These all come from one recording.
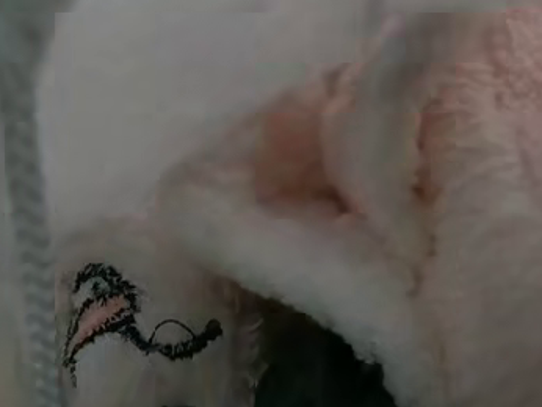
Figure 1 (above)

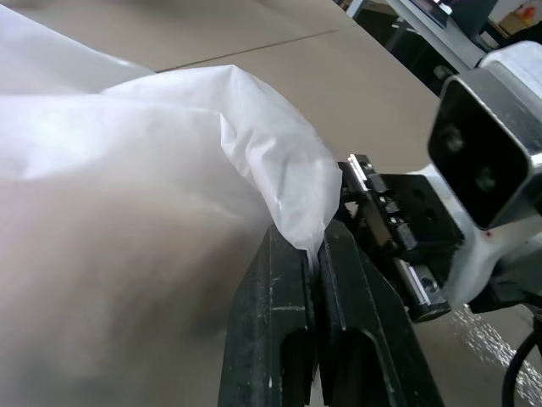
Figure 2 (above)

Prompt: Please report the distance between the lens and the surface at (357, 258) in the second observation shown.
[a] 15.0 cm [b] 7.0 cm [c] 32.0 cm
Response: b

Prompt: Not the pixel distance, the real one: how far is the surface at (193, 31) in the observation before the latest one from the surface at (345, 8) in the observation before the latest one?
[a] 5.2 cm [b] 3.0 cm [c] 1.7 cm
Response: a

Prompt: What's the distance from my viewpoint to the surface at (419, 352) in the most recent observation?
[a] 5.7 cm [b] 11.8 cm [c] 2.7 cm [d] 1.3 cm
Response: a

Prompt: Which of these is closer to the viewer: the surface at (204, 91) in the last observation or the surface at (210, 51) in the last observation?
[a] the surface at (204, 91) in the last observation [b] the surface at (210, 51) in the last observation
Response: a

